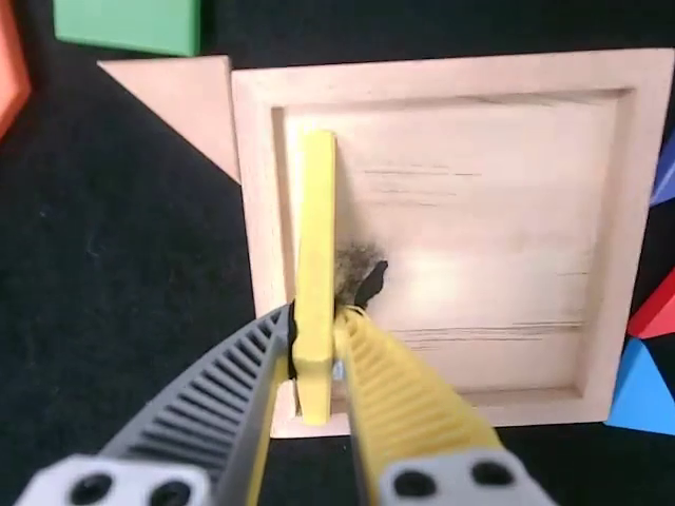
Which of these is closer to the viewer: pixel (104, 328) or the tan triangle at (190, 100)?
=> tan triangle at (190, 100)
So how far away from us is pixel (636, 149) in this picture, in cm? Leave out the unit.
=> 13.7
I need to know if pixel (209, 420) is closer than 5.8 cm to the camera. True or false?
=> False.
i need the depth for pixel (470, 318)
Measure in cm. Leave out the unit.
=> 15.5
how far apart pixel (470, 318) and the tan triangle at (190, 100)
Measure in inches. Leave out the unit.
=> 4.2
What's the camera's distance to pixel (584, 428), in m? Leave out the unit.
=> 0.176
